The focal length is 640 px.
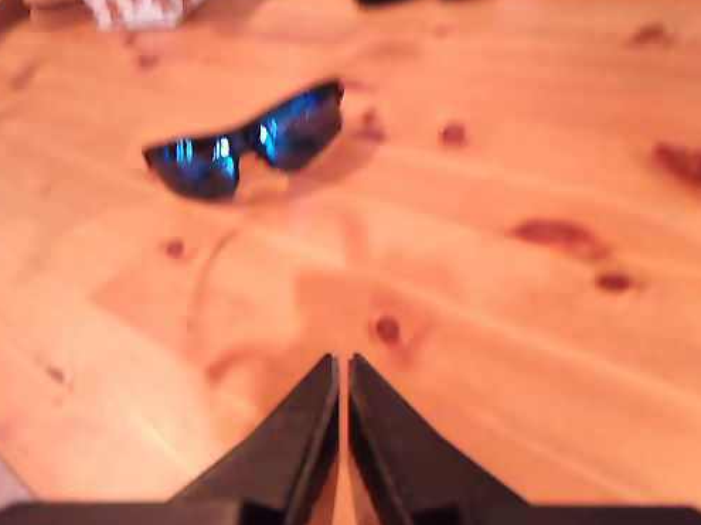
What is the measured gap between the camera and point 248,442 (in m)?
0.094

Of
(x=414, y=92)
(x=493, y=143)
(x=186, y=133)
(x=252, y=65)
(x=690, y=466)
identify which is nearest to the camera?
(x=690, y=466)

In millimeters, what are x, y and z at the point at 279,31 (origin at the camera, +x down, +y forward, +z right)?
(-212, 581, -65)

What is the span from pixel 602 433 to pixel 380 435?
0.174 metres

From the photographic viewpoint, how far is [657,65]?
39.3 centimetres

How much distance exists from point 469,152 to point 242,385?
191 mm

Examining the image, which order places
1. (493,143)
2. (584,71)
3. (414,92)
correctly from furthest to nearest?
(414,92) > (584,71) > (493,143)

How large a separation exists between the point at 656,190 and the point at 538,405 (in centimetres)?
13.6

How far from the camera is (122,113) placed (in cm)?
54.6

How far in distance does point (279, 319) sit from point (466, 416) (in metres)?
0.110

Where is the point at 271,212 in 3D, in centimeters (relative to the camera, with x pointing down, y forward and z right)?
(-3.0, 39.0, -4.9)

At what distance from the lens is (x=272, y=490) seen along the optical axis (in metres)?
0.082

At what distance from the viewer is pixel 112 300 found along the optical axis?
371mm

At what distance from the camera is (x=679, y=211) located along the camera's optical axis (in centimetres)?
30.8

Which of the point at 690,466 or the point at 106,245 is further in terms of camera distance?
the point at 106,245

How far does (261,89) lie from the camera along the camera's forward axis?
510 mm

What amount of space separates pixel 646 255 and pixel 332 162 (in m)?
0.197

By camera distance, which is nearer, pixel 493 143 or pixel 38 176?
pixel 493 143

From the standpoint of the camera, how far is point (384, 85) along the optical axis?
46.2 centimetres

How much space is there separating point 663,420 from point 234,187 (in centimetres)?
27.7

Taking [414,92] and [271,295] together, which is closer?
[271,295]

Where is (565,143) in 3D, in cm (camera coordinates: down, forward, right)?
(-6.7, 36.4, 12.1)

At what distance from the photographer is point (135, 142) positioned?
1.649 feet
